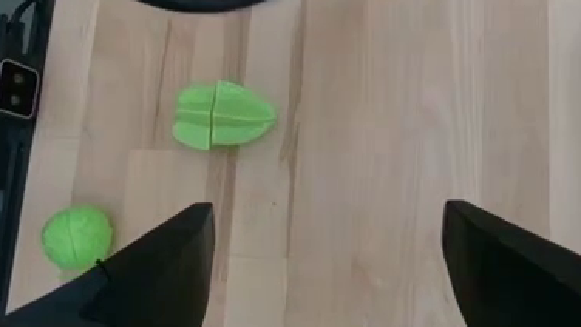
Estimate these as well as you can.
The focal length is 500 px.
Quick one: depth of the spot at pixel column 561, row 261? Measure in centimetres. ~7.6 cm
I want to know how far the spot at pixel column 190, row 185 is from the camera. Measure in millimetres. ~403 mm
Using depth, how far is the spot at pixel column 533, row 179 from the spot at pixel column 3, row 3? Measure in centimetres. ~149.7 cm
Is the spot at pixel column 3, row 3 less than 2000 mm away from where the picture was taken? Yes
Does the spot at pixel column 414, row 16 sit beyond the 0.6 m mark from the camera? No
